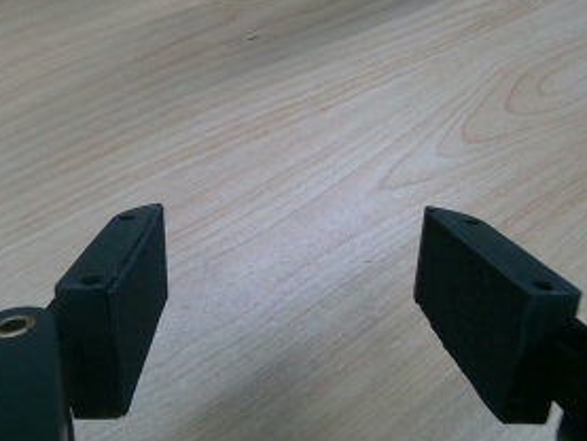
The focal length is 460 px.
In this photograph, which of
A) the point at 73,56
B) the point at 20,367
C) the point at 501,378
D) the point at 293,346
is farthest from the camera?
the point at 73,56

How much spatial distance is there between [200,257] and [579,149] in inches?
6.35

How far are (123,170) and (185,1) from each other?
0.124m

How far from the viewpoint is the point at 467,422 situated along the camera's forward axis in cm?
13.5

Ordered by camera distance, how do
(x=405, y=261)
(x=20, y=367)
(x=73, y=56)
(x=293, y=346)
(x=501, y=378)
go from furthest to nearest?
(x=73, y=56) → (x=405, y=261) → (x=293, y=346) → (x=501, y=378) → (x=20, y=367)

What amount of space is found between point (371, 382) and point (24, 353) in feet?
0.341

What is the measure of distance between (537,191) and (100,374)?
173mm

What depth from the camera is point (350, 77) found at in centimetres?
21.7

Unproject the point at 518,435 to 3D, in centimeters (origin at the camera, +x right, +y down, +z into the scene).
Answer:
(6.2, 6.0, 13.5)

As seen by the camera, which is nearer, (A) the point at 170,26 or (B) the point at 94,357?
(B) the point at 94,357

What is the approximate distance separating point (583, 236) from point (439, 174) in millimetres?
54

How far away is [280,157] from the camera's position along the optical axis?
0.185 meters

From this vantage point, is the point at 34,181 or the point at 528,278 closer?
the point at 528,278

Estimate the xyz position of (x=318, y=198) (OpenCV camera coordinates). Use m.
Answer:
(0.009, -0.008, 0.176)

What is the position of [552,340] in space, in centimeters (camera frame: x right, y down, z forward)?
(3.9, 1.8, 7.3)

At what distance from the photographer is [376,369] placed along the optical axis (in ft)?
0.463

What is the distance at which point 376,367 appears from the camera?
14.2 cm

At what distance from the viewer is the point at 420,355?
5.69 inches

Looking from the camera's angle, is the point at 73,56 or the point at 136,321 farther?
the point at 73,56

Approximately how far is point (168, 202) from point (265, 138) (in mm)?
49

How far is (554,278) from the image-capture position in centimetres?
7.5

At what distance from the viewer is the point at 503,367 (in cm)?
7.7

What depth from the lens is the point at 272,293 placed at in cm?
15.2
